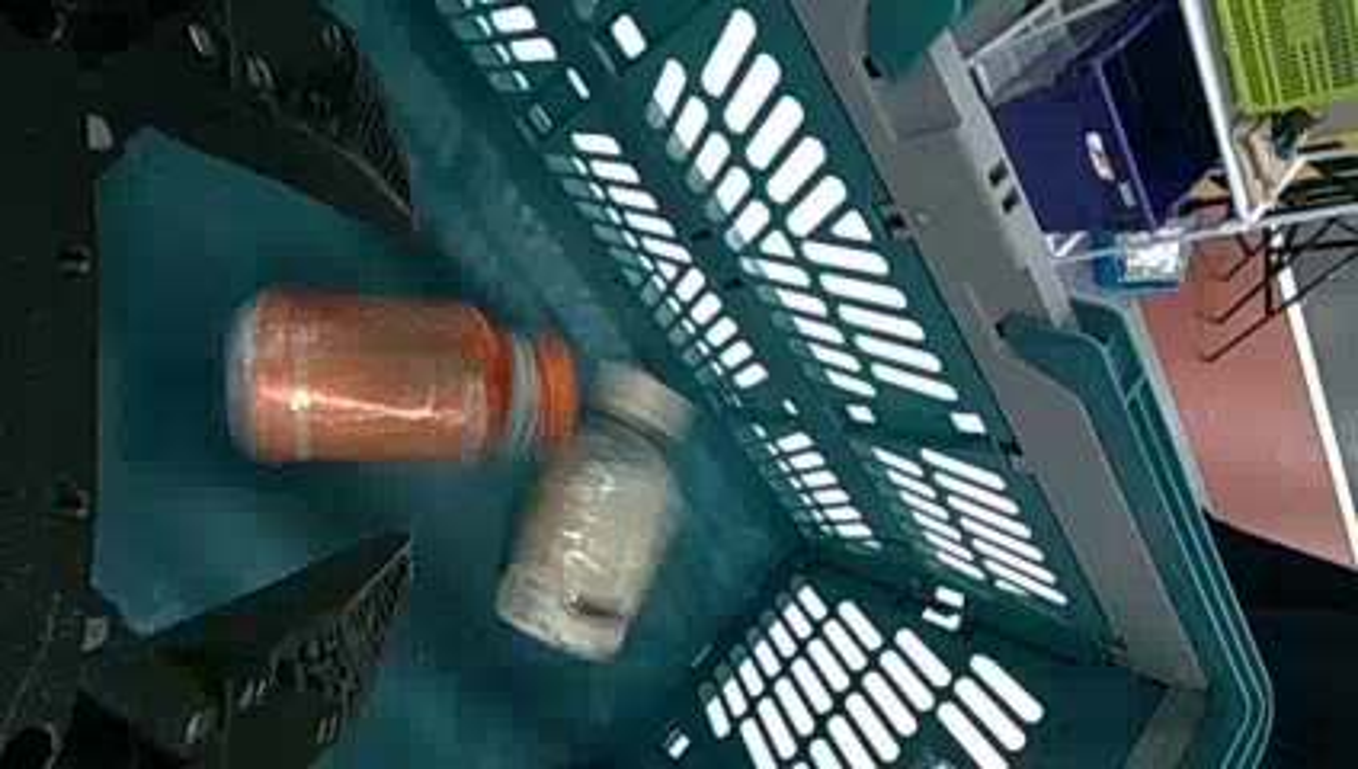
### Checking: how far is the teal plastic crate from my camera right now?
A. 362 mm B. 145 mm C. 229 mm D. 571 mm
C.

